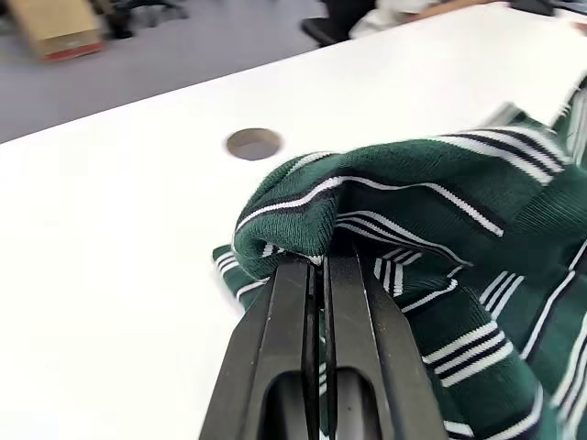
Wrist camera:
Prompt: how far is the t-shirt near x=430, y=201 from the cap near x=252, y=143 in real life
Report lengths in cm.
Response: 23.4 cm

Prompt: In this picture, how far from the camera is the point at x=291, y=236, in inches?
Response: 3.2 in

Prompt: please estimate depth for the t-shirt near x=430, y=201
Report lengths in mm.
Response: 83 mm

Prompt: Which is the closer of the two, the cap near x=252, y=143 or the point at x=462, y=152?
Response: The point at x=462, y=152

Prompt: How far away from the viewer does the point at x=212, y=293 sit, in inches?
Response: 6.7 in

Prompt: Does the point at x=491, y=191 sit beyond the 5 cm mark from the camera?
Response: Yes

